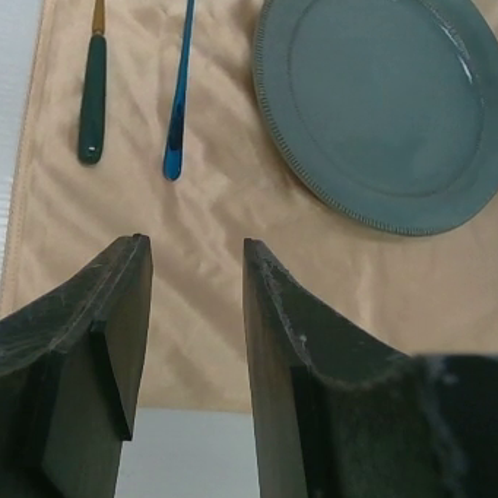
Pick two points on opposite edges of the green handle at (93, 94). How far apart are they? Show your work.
Actual size: about 8.0 cm
Opposite edges: (89, 164), (97, 36)
Apparent size = sqrt((97 - 89)^2 + (164 - 36)^2) = 128 px
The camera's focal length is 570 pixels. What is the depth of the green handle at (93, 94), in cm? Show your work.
Depth = focal length * actual size / apparent size = 570 * 8.0 / 128 = 35.6 cm
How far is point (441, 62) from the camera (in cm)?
43.7
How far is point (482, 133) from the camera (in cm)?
42.8
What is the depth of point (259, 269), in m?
0.114
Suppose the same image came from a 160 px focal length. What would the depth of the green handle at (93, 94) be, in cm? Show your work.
Depth = focal length * actual size / apparent size = 160 * 8.0 / 128 = 10.0 cm
